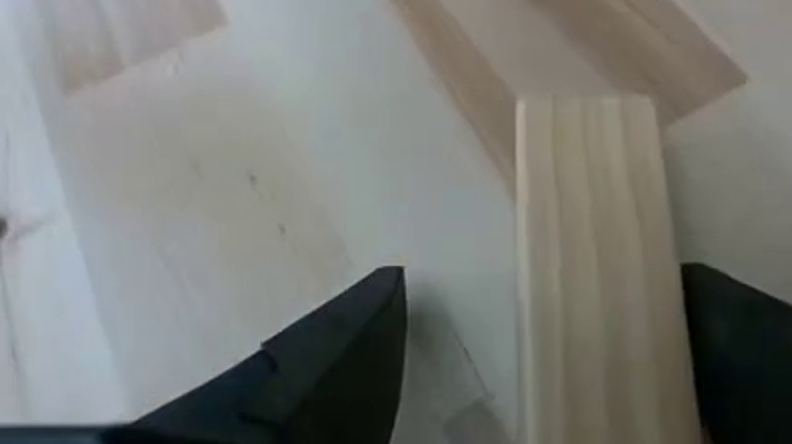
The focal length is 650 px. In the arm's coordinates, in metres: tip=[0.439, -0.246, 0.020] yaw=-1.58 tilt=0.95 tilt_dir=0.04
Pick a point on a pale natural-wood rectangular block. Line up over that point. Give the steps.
Pale natural-wood rectangular block: pixel (601, 319)
Going straight down, the gripper lands at: (539, 300)
Error right in the image ≈ 0.008 m
Error up in the image ≈ -0.009 m
Image right, in the arm's axes = (cos(yaw), sin(yaw)) = (cos(-1.58), sin(-1.58)) = (-0.009, -1.000)
Image up, in the arm's axes = (-sin(yaw), cos(yaw)) = (1.000, -0.009)
Move = error right × image right + error up × image up = 0.008 × (-0.009, -1.000) + (-0.009) × (1.000, -0.009) = (-0.009, -0.008) m
New position = tip + move = (0.439, -0.246) + (-0.009, -0.008) = (0.430, -0.254) m
Distance to move = √((-0.009)² + (-0.008)²) = 0.012 m
Lined up to begin with (within 0.02 m)? 0.012 < 0.02, so yes
